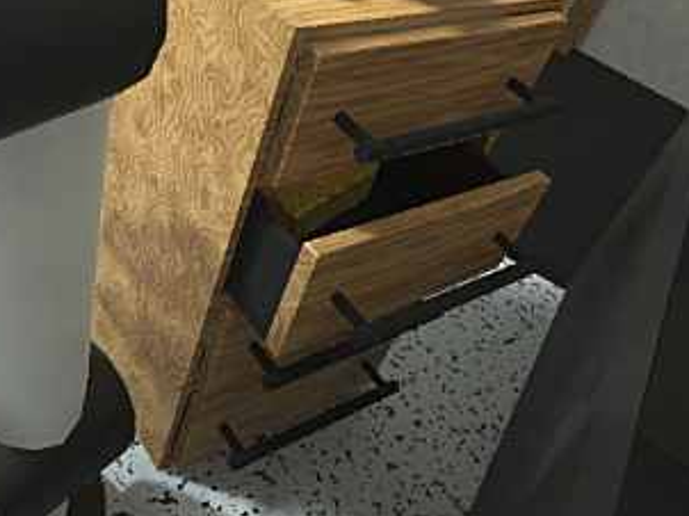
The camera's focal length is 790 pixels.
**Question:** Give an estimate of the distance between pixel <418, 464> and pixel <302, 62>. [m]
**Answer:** 0.426 meters

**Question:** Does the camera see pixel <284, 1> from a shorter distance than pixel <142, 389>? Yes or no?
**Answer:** yes

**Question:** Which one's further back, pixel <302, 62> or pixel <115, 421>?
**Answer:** pixel <115, 421>

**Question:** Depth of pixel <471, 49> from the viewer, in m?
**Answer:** 0.455 meters

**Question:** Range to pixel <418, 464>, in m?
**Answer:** 0.705 meters

